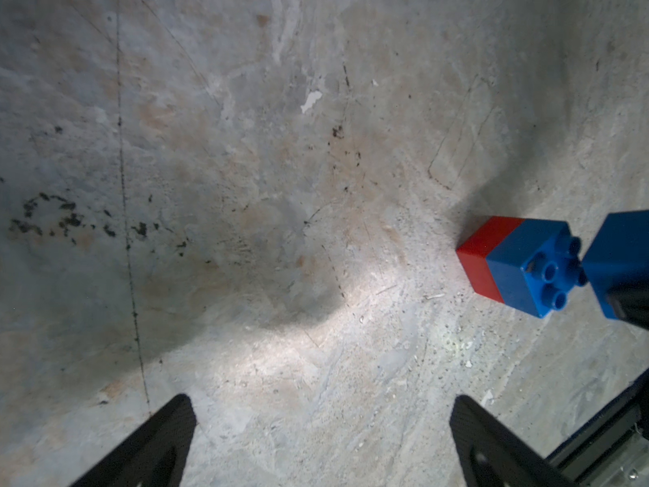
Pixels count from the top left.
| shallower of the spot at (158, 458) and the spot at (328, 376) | The spot at (158, 458) |
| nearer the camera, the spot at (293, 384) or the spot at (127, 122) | The spot at (127, 122) |
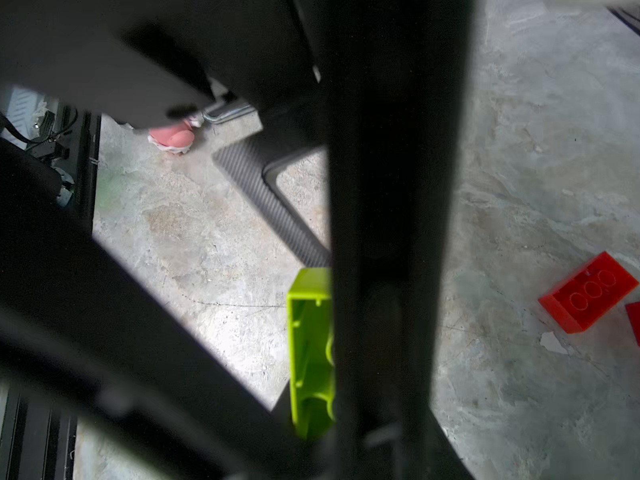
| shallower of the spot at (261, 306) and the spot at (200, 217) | The spot at (261, 306) |
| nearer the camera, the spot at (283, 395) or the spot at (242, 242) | The spot at (283, 395) |
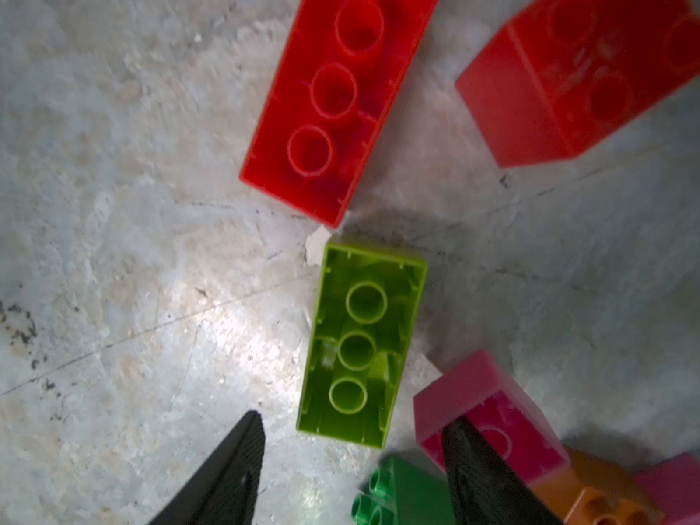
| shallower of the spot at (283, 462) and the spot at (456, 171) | The spot at (456, 171) |
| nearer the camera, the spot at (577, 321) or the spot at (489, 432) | The spot at (489, 432) |
